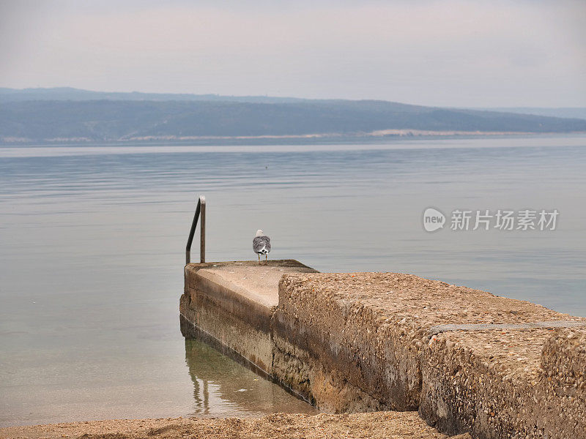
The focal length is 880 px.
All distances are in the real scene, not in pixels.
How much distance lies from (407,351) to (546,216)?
24473 mm

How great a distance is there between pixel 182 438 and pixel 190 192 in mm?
33255

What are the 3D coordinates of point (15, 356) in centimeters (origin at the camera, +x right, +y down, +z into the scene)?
(-350, 173, 1109)

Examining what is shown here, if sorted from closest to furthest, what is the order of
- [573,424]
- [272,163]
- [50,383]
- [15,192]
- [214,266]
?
1. [573,424]
2. [50,383]
3. [214,266]
4. [15,192]
5. [272,163]

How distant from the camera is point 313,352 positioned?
25.2 feet

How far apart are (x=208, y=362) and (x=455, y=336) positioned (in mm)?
5623

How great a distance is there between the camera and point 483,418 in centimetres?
496

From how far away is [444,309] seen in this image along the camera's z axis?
6.55m

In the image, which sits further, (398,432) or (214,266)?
(214,266)

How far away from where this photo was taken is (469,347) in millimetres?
5199

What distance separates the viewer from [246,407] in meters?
8.67

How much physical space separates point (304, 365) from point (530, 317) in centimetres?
234

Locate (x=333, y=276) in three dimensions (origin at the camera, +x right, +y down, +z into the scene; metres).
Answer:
(0.38, 0.53, 8.14)

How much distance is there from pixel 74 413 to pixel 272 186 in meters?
34.4

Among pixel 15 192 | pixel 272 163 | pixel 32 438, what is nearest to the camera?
pixel 32 438

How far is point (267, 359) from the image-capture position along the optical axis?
8945 millimetres

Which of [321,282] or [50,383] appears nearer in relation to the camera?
[321,282]

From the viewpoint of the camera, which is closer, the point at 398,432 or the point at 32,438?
the point at 398,432

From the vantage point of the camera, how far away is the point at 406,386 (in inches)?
232

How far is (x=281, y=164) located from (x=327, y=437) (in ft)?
223

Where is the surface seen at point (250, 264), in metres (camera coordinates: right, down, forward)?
(-0.57, 0.61, 11.81)

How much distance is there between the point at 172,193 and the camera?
39.1m

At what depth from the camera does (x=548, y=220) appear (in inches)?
1088
